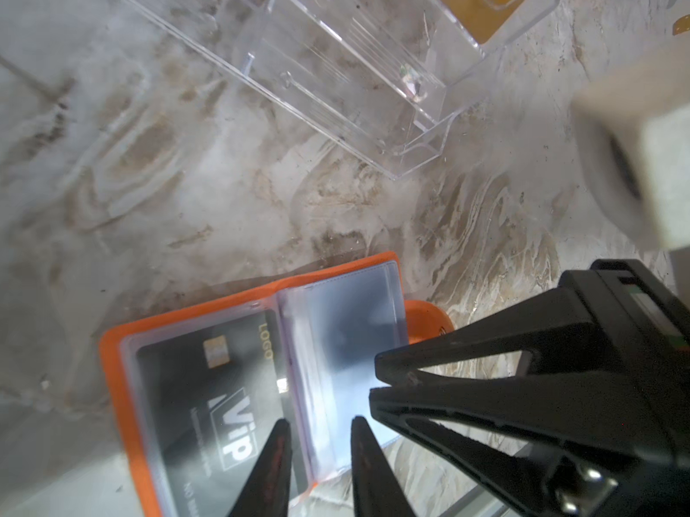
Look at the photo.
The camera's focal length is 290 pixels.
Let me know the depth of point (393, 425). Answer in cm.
12 centimetres.

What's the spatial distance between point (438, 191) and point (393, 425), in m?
0.14 metres.

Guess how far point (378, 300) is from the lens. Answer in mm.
162 millimetres.

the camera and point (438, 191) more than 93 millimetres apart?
Yes.

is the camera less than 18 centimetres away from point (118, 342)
Yes.

